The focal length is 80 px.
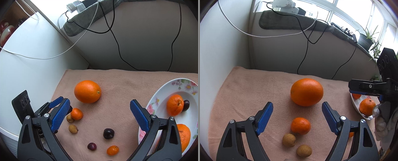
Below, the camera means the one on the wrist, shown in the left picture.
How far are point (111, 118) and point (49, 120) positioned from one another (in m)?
0.141

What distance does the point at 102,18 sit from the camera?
0.671ft

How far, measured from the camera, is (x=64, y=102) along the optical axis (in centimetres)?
9.4

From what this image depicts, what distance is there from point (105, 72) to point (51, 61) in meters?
0.279

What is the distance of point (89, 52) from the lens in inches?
16.51

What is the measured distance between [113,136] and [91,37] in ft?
1.195

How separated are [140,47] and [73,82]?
30.8 centimetres

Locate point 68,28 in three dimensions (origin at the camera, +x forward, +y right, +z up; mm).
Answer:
(286, -150, 237)

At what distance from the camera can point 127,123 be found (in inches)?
5.38

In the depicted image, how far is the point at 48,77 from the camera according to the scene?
0.313m

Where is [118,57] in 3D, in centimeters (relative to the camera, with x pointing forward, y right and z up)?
(36.1, 9.4, 10.3)

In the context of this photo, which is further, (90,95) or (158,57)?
(158,57)

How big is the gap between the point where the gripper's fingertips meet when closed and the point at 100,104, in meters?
0.075

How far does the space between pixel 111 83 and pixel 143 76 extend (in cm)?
9.2

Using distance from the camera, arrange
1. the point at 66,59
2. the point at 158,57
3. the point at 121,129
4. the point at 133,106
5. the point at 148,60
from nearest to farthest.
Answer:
the point at 133,106 < the point at 121,129 < the point at 158,57 < the point at 148,60 < the point at 66,59

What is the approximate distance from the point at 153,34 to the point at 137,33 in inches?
2.48

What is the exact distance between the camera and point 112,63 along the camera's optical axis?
0.425 metres

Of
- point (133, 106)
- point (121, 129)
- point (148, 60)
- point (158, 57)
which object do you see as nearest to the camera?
point (133, 106)

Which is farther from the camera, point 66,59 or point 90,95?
point 66,59

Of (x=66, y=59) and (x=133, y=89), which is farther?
(x=66, y=59)

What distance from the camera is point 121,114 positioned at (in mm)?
155

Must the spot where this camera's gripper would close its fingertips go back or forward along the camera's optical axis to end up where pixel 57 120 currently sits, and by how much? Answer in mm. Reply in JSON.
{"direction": "back", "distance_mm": 64}

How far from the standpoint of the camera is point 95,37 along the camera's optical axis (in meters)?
0.301

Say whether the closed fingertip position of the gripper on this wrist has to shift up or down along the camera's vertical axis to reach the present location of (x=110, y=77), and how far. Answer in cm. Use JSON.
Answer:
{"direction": "up", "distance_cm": 4.0}

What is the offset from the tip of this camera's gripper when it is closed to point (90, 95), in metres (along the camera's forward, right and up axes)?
(0.049, -0.021, -0.004)

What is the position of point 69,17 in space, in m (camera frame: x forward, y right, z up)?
(0.273, -0.152, 0.305)

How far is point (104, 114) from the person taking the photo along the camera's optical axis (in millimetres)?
176
